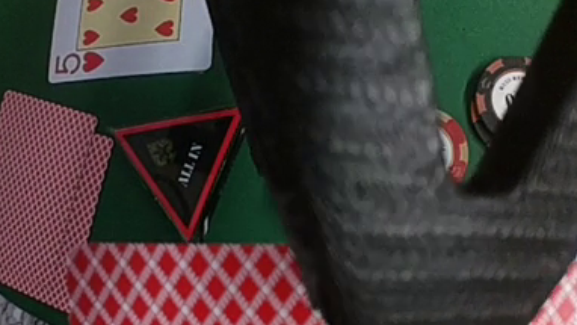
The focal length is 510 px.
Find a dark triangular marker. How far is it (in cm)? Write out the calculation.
Pixel: (178, 156)
Endpoints: (176, 119), (200, 235)
Apparent span = √((200 − 176)² + (235 − 119)²) = 118 px
Real span ≈ 5.1 cm
Distance from the camera = focal length × real span ÷ apparent span = 510 × 5.1 ÷ 118 = 22.0 cm
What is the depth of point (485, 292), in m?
0.036
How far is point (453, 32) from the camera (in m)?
0.210
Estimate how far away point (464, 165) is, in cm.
20.9
